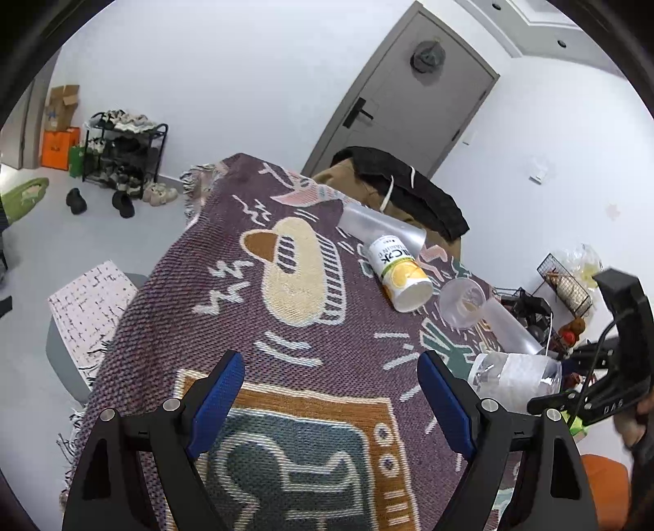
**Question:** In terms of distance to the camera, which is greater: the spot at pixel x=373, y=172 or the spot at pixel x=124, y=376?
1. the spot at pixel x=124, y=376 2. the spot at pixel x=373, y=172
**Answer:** 2. the spot at pixel x=373, y=172

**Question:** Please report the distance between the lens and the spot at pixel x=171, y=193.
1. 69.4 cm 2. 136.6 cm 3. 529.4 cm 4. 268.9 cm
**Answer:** 2. 136.6 cm

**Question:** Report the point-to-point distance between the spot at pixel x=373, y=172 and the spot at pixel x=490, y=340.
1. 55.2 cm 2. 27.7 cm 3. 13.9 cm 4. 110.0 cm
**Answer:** 1. 55.2 cm

